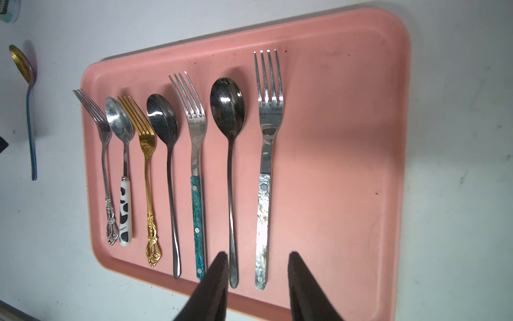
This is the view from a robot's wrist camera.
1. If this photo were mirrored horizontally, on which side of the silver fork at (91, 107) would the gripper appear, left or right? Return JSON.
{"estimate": "left"}
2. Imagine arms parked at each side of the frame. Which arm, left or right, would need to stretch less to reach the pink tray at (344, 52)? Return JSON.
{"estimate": "right"}
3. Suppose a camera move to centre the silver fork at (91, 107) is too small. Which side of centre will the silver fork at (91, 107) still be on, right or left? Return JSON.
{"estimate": "left"}
